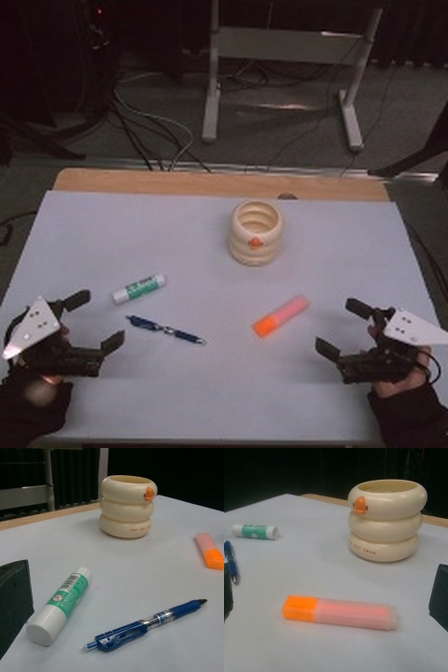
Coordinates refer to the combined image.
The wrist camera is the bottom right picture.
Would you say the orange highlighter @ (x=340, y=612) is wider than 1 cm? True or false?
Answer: true
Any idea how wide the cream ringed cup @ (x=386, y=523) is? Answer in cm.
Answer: 9.6 cm
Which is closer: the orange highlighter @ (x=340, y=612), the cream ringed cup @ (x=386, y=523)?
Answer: the orange highlighter
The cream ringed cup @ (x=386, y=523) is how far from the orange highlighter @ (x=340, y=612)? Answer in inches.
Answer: 5.3 in
